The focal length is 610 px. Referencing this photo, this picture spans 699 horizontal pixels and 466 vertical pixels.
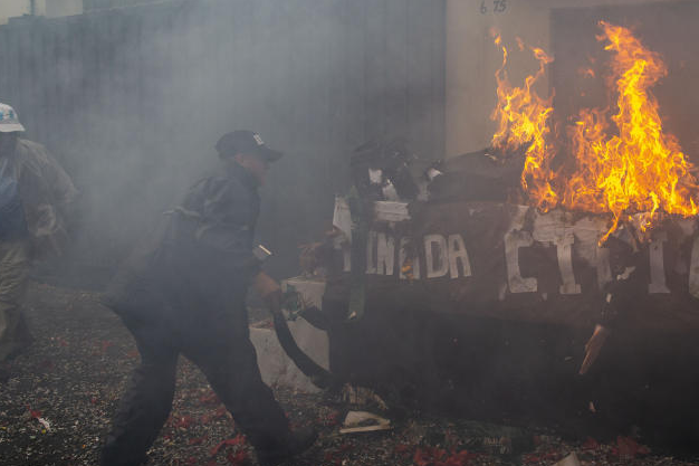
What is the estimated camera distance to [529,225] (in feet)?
12.2

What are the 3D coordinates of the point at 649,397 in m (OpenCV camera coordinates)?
(1.76, 0.96, 3.45)

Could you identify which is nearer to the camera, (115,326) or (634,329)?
(634,329)

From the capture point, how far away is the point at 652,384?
3.44 meters

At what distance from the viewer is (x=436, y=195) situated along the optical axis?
418 centimetres

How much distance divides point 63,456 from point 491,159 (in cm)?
337

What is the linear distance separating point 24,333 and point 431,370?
146 inches

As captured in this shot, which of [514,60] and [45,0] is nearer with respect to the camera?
[514,60]

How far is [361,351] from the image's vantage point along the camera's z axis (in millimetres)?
4327

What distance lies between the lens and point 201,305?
3.69 metres

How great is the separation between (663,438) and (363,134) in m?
4.27

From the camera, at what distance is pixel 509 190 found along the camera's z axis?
13.4ft

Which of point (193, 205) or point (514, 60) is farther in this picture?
point (514, 60)

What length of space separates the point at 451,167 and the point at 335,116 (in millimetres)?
2656

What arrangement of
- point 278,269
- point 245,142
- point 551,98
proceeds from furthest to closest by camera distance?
1. point 278,269
2. point 551,98
3. point 245,142

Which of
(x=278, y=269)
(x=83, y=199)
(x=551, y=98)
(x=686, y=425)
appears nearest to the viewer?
(x=686, y=425)

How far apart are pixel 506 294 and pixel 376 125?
3.24 metres

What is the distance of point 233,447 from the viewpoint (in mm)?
3951

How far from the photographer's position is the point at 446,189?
4147 mm

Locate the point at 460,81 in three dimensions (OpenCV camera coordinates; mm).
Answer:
(1143, -1555, 6184)

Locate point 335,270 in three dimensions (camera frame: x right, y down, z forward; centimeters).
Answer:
(-9, 27, 444)

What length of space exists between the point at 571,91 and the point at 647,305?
307cm

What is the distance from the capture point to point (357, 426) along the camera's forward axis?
404 centimetres
